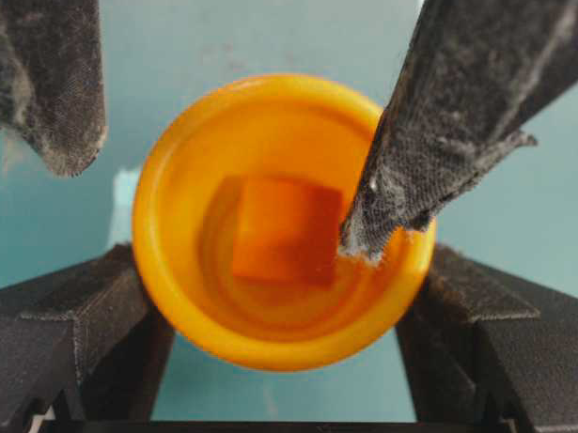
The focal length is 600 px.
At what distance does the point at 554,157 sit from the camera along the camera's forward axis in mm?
199

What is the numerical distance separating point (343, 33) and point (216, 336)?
0.126 meters

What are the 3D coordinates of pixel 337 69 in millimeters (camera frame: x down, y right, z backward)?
(-48, 16, -196)

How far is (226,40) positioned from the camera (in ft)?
0.641

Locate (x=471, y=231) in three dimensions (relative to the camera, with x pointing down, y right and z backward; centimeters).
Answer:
(0.5, 5.9, -19.5)

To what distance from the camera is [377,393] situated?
0.621ft

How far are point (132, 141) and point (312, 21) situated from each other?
71 mm

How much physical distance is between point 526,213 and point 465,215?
0.067ft

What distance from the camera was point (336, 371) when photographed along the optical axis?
18.9 centimetres

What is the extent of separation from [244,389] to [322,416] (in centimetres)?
2.6

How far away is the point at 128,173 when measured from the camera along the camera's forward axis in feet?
0.628

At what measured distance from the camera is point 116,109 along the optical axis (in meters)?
0.193

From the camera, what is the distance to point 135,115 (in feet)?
0.632

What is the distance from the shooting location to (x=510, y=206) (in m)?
0.196

